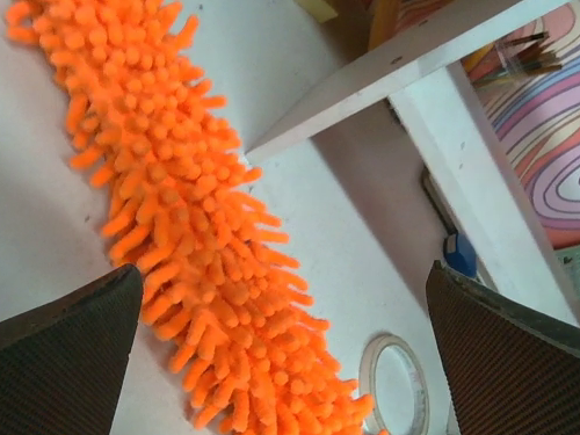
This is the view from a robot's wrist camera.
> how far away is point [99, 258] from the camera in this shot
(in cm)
22 centimetres
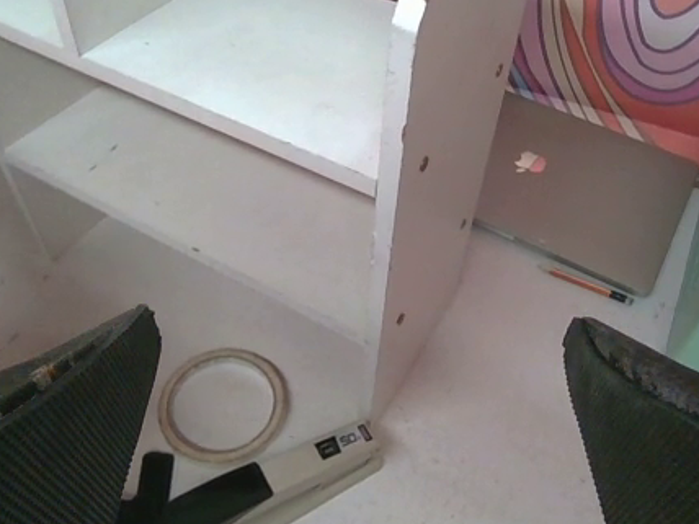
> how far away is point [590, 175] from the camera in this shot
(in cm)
65 centimetres
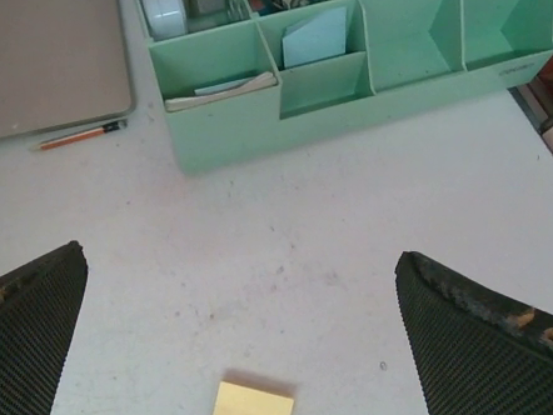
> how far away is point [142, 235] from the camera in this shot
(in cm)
39 centimetres
